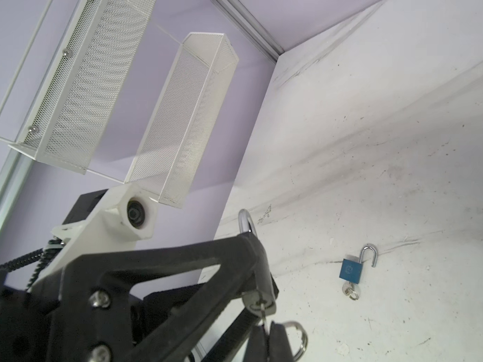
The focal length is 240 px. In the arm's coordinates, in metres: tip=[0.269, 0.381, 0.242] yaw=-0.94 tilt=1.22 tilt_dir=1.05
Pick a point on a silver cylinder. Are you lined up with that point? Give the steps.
Silver cylinder: pixel (258, 299)
Where the gripper would land, going straight down: (442, 348)
Offset right in the image ≈ -0.004 m
Offset up in the image ≈ 0.014 m
Image right, in the arm's axes = (cos(yaw), sin(yaw)) = (cos(-0.94), sin(-0.94)) = (0.590, -0.808)
Image up, in the arm's axes = (-sin(yaw), cos(yaw)) = (0.808, 0.590)
Move = offset right × image right + offset up × image up = -0.004 × (0.590, -0.808) + 0.014 × (0.808, 0.590) = (0.009, 0.011) m
Target = tip + move = (0.269, 0.381) + (0.009, 0.011) = (0.278, 0.392) m
Distance to move = √(0.009² + 0.011²) = 0.014 m
Lined up (within 0.02 m)? 0.014 < 0.02, so yes
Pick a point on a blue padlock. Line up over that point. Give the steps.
Blue padlock: pixel (351, 270)
Where the gripper would land, going straight down: (442, 348)
Offset right in the image ≈ -0.068 m
Offset up in the image ≈ 0.083 m
Image right, in the arm's axes = (cos(yaw), sin(yaw)) = (cos(-0.94), sin(-0.94)) = (0.590, -0.808)
Image up, in the arm's axes = (-sin(yaw), cos(yaw)) = (0.808, 0.590)
Move = offset right × image right + offset up × image up = -0.068 × (0.590, -0.808) + 0.083 × (0.808, 0.590) = (0.027, 0.104) m
Target = tip + move = (0.269, 0.381) + (0.027, 0.104) = (0.296, 0.485) m
Distance to move = √(0.027² + 0.104²) = 0.107 m
Lined up before the move (within 0.02 m)? 0.107 ≥ 0.02, so no
